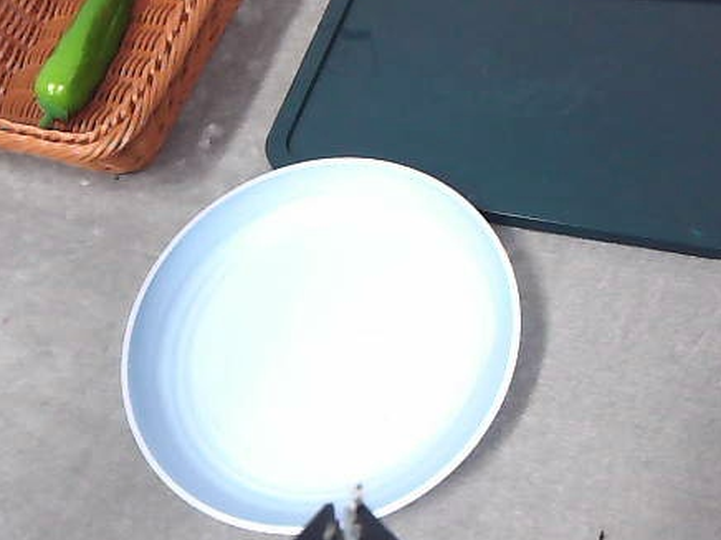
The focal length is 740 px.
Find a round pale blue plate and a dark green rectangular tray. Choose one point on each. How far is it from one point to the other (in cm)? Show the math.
Round pale blue plate: at (323, 341), depth: about 38.2 cm
Dark green rectangular tray: at (556, 109), depth: about 39.4 cm
Offset across the image: about 17.3 cm
Depth offset = 39.4 - 38.2 = 1.2 cm
Total distance = sqrt(offset across the image^2 + depth offset^2) = sqrt(17.3^2 + 1.2^2) = 17.3 cm
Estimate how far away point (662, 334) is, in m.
0.341
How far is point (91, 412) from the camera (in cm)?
40.1
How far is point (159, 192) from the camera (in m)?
0.447
